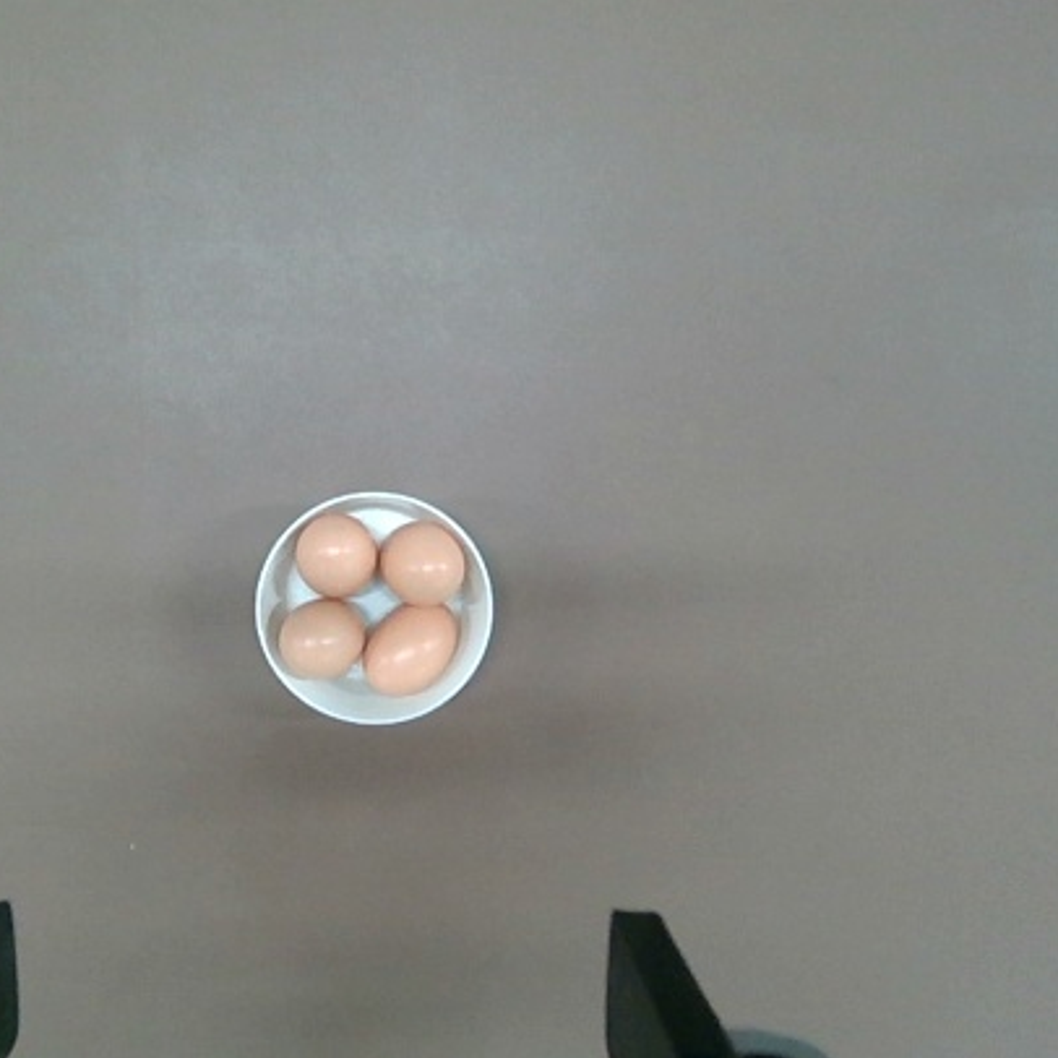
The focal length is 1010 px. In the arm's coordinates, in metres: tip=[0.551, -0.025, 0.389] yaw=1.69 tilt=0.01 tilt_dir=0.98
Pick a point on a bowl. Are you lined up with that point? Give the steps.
Bowl: at (347, 697)
Going straight down, the gripper lands at: (351, 596)
Gap right in the picture ≈ -0.002 m
Gap up in the picture ≈ -0.054 m
Picture right, in the arm's axes = (cos(yaw), sin(yaw)) = (cos(1.69), sin(1.69)) = (-0.119, 0.993)
Picture up, in the arm's axes = (-sin(yaw), cos(yaw)) = (-0.993, -0.119)
Move = gap right · picture right + gap up · picture up = -0.002 · (-0.119, 0.993) + (-0.054) · (-0.993, -0.119) = (0.054, 0.004) m
New position = tip + move = (0.551, -0.025) + (0.054, 0.004) = (0.605, -0.021) m
Distance to move = √(0.054² + 0.004²) = 0.054 m
Lined up (within 0.02 m)? 0.054 ≥ 0.02, so no
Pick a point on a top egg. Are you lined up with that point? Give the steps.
Top egg: at (337, 545)
Going straight down, the gripper lands at: (351, 596)
Gap right in the picture ≈ -0.006 m
Gap up in the picture ≈ 0.027 m
Picture right, in the arm's axes = (cos(yaw), sin(yaw)) = (cos(1.69), sin(1.69)) = (-0.119, 0.993)
Picture up, in the arm's axes = (-sin(yaw), cos(yaw)) = (-0.993, -0.119)
Move = gap right · picture right + gap up · picture up = -0.006 · (-0.119, 0.993) + 0.027 · (-0.993, -0.119) = (-0.026, -0.009) m
New position = tip + move = (0.551, -0.025) + (-0.026, -0.009) = (0.525, -0.034) m
Distance to move = √((-0.026)² + (-0.009)²) = 0.028 m
Lined up (within 0.02 m)? 0.028 ≥ 0.02, so no
